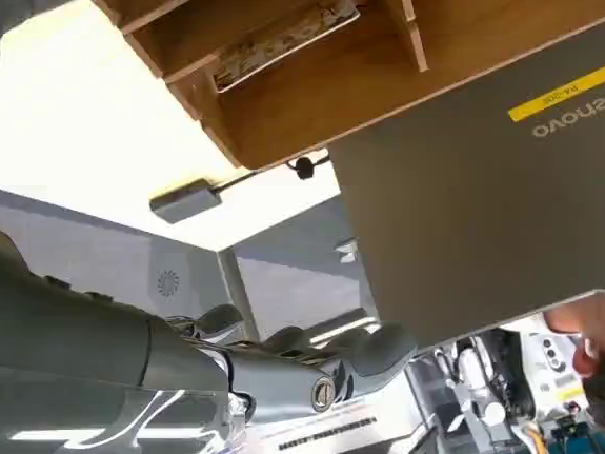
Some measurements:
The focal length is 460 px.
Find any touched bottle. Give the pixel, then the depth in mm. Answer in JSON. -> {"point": null, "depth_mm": null}
Give the depth of the spot at pixel (104,103) relative to the camera. (in mm) Answer in JSON. -> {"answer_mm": 336}
How much further away from here is the spot at pixel (518,393) than the spot at pixel (524,142) in mm? Answer in JSON. -> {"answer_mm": 1481}
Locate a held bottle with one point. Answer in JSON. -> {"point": null}
